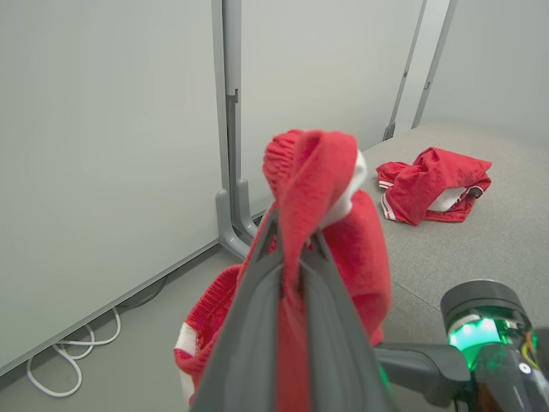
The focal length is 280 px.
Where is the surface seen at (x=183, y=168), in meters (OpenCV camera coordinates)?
(-0.209, -0.087, 0.662)

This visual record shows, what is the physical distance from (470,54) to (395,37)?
0.33 m

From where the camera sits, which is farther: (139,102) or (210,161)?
(210,161)

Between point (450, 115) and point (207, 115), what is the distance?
1168mm

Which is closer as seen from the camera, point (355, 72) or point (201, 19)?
point (201, 19)

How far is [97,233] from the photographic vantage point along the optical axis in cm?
57.8

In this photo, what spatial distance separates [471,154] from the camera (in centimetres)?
74.5

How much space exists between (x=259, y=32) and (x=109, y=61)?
344mm

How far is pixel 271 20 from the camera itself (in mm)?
653

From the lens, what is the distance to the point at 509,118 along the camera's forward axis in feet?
3.47

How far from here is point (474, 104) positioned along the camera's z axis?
113.7 centimetres

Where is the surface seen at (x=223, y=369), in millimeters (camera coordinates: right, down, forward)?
(-10, 32, 56)

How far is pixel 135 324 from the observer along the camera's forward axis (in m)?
0.71

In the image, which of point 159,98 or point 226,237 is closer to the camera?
point 159,98

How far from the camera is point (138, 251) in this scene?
667 mm

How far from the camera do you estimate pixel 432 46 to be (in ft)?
3.87

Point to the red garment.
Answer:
[327,171]
